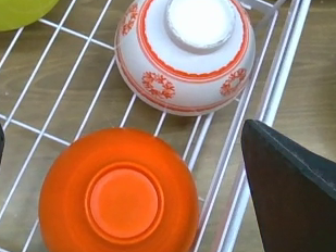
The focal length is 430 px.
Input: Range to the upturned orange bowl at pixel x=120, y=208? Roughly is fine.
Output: 0.26m
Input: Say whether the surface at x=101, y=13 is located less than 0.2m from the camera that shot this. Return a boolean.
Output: false
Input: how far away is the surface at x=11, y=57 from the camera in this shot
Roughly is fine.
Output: 0.37m
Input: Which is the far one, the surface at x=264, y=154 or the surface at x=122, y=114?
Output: the surface at x=122, y=114
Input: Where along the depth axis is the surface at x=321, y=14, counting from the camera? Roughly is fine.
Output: 0.43m
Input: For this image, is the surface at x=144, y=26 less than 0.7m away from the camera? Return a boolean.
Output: true
